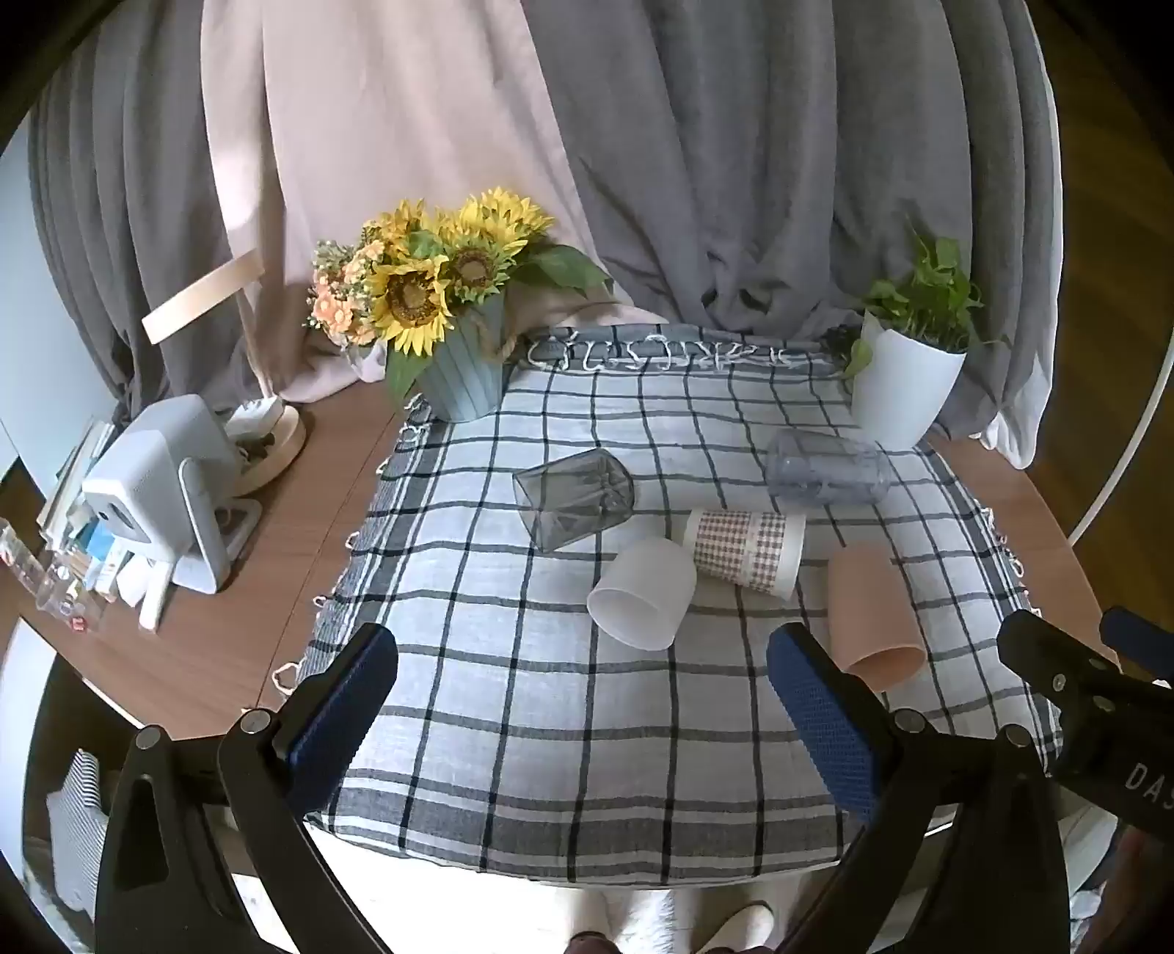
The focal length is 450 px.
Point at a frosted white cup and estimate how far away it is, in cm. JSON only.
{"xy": [642, 597], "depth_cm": 28.6}
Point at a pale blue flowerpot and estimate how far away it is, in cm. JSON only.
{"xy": [462, 379], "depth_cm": 49.7}
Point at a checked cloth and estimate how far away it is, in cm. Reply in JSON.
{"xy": [527, 743], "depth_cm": 27.8}
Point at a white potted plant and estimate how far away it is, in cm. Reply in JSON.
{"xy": [919, 332], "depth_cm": 39.9}
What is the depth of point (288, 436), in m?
0.52
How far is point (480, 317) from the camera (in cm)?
44.0
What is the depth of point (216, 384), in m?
0.63
